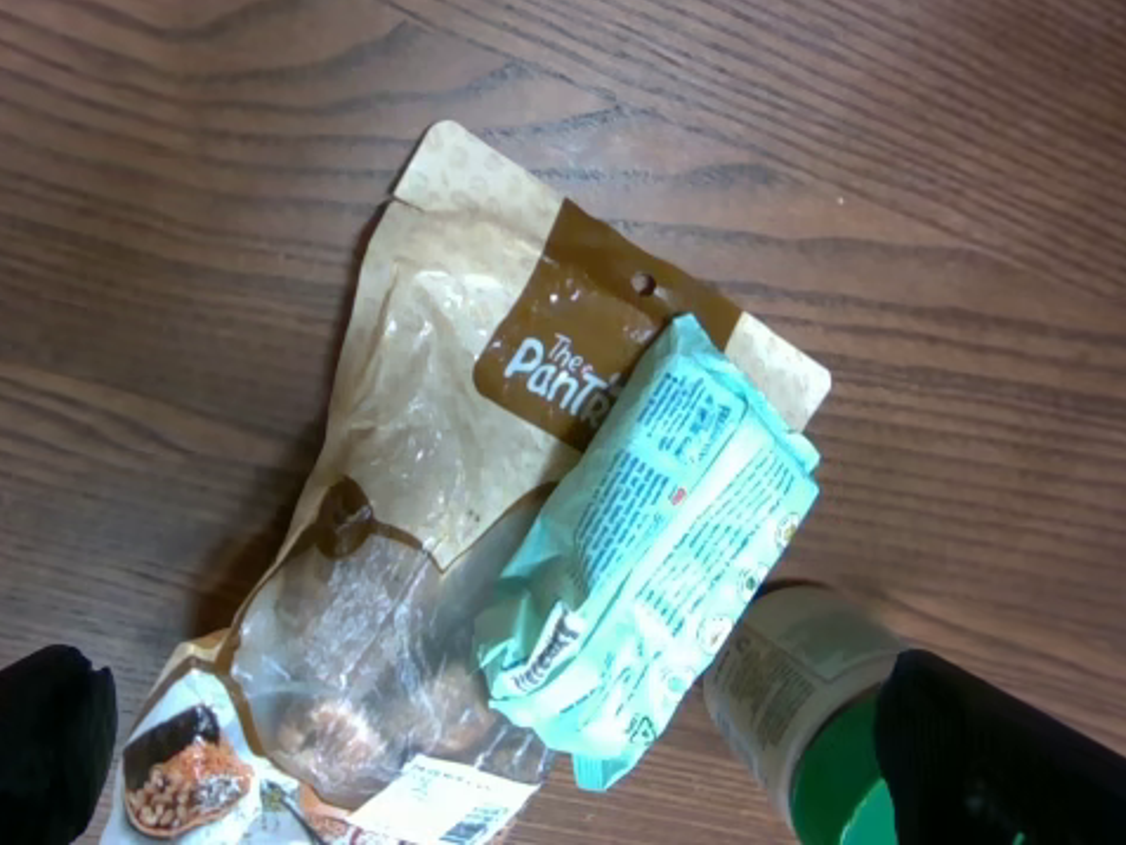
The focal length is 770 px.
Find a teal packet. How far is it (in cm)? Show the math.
Location: (645, 558)
Opposite edges: (532, 729), (754, 389)
Span in the image = sqrt((754 - 532)**2 + (729 - 389)**2) = 406 px
True span ~ 11.6 cm
Distance from the camera = focal length * true span / span in the image = 770 * 11.6 / 406 = 22.0 cm
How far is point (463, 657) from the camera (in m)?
0.221
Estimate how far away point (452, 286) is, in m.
0.207
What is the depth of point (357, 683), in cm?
22.1
